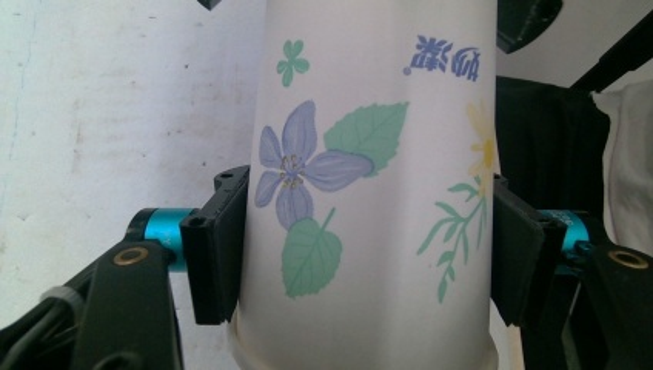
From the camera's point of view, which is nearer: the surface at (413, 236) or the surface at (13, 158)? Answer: the surface at (413, 236)
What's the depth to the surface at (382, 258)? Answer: about 6.9 centimeters
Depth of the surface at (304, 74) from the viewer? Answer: about 7.3 centimeters
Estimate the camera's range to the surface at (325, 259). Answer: about 7.1 centimeters
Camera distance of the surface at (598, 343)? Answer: about 6.1 centimeters
